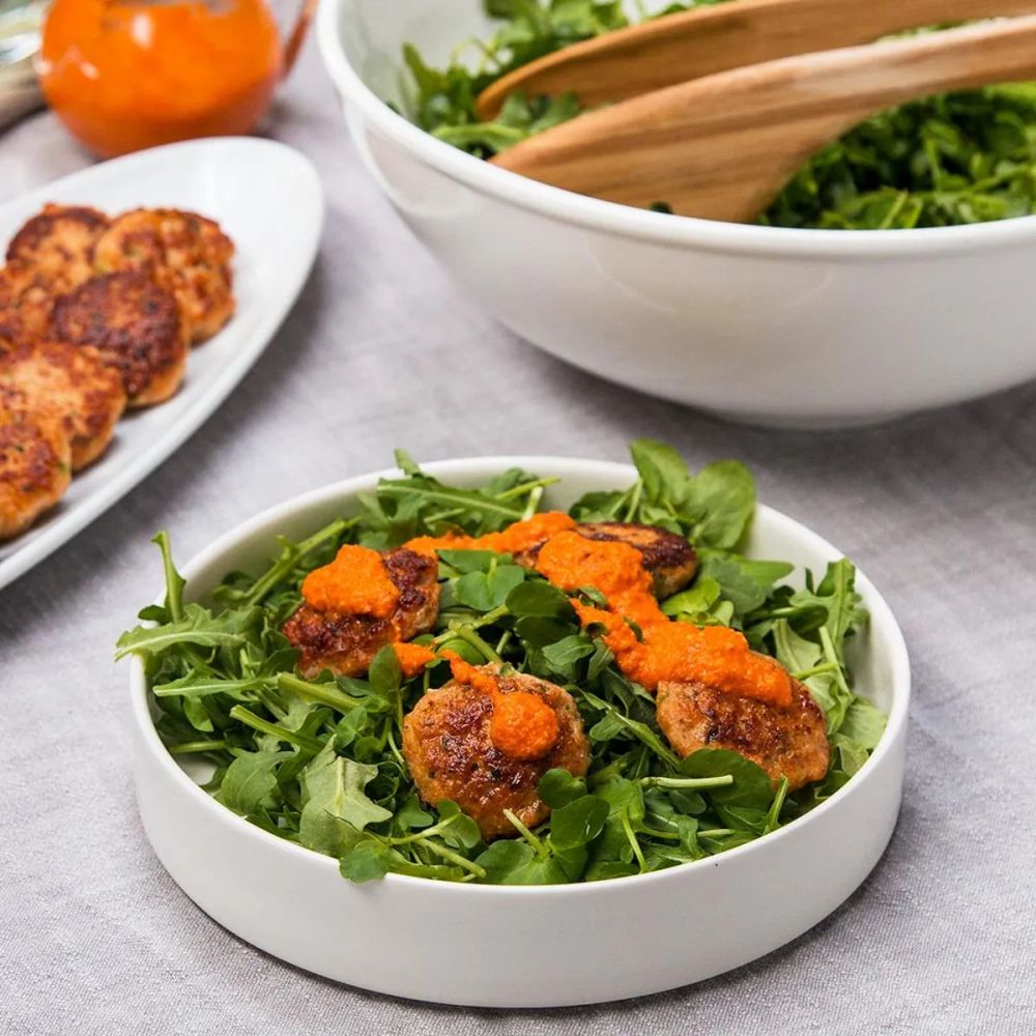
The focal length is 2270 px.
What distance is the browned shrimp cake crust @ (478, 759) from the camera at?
roughly 0.612 meters
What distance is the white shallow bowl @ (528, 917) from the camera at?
roughly 0.586 meters
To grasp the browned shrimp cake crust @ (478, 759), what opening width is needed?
roughly 0.050 meters
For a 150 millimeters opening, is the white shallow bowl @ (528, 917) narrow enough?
no
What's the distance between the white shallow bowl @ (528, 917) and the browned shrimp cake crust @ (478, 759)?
roughly 0.048 meters
